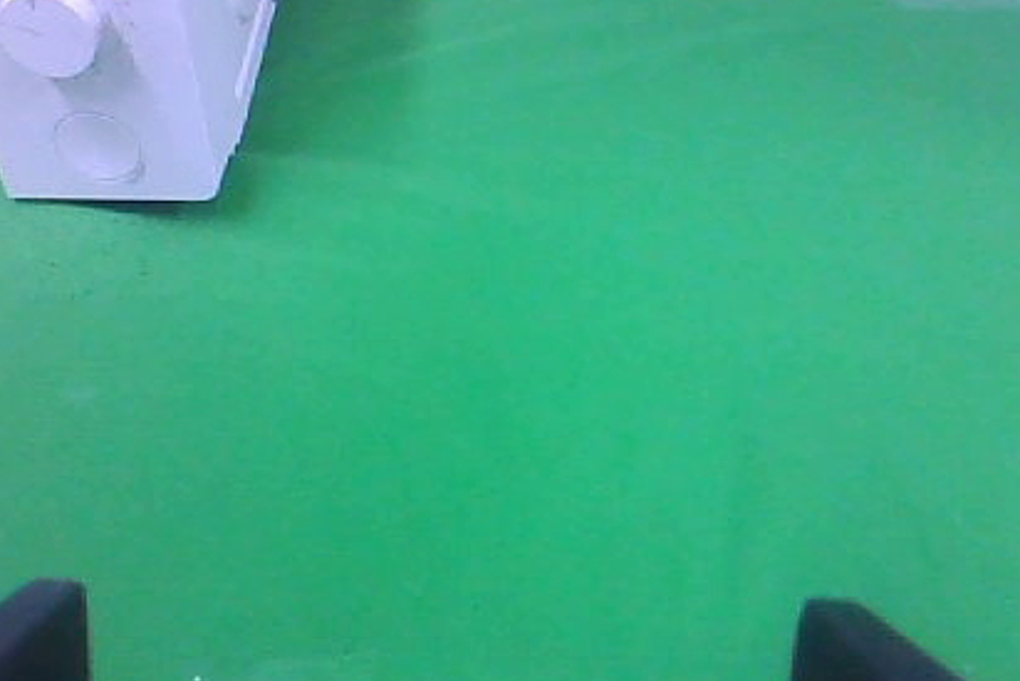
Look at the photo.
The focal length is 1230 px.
If I'm looking through this camera, how far away is the round button at (x=95, y=144)? Tell me briefly. The estimated depth of the round button at (x=95, y=144) from the camera is 19.9 inches.
Is the breadth of the round button at (x=95, y=144) smaller than 2 inches? (yes/no) Yes
